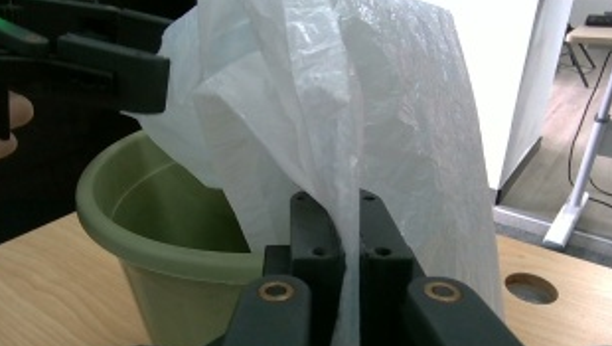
<question>Do you think pixel (x=273, y=109) or pixel (x=58, y=196) is closer to the camera?</question>
<answer>Pixel (x=273, y=109)</answer>
<question>Do you think pixel (x=267, y=111) or pixel (x=20, y=303) is closer to the camera?</question>
<answer>Pixel (x=267, y=111)</answer>
<question>Do you think pixel (x=26, y=321) or pixel (x=269, y=250) is closer to the camera?</question>
<answer>Pixel (x=269, y=250)</answer>
<question>Could you estimate how far pixel (x=468, y=50) is from the camera?</question>
<answer>Approximately 1712 mm</answer>
<question>Roughly how far is pixel (x=58, y=196) from pixel (x=26, y=321) in the actual scene?</question>
<answer>Approximately 959 mm</answer>
<question>Based on this photo, what's the distance between pixel (x=269, y=250) and pixel (x=468, y=50)?</question>
<answer>Approximately 1810 mm</answer>
